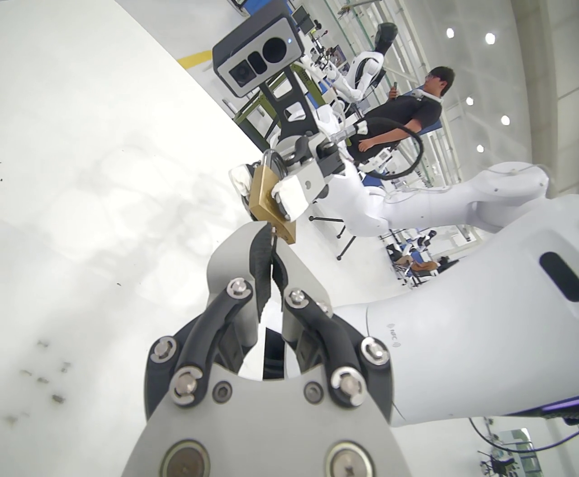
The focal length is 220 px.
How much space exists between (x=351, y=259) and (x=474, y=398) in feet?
10.18

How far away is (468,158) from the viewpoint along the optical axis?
15.886 feet

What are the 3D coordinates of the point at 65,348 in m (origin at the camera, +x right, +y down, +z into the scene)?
(-0.183, 0.094, 0.176)

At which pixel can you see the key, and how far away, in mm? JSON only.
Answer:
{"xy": [273, 237], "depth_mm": 126}

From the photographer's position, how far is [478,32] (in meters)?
3.36

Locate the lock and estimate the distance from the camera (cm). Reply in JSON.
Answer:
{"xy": [270, 203], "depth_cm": 12.2}

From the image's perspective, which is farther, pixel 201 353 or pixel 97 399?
pixel 97 399

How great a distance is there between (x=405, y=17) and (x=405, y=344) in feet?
21.03

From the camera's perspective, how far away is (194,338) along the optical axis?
0.225 feet

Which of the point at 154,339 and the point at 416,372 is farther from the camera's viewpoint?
the point at 416,372

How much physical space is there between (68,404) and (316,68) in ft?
8.34

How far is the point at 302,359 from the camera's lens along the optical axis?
83 mm

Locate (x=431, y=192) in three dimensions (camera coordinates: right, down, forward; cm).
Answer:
(36.1, -11.2, 48.0)

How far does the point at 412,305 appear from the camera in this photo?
14.31 inches

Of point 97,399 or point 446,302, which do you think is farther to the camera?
point 446,302

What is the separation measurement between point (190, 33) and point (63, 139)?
2990 mm

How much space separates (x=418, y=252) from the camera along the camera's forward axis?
4382mm

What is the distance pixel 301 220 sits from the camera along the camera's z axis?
7.880 feet

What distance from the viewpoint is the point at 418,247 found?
4.51 metres
